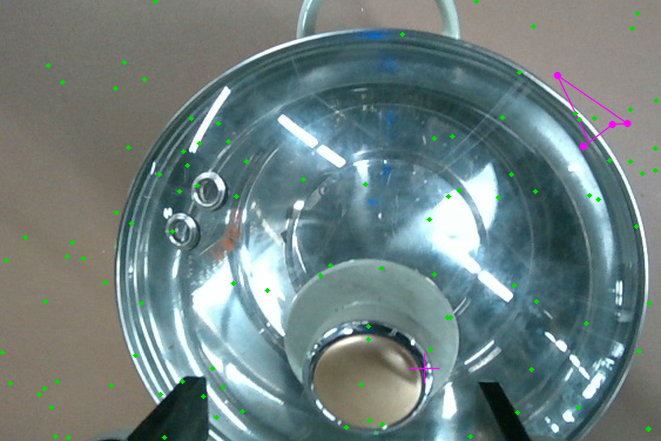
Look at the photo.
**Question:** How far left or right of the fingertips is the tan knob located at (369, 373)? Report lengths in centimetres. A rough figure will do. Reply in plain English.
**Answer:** For the tan knob located at (369, 373): 1 cm to the right.

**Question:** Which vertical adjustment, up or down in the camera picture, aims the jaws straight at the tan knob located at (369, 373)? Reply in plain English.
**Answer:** Direction: up.

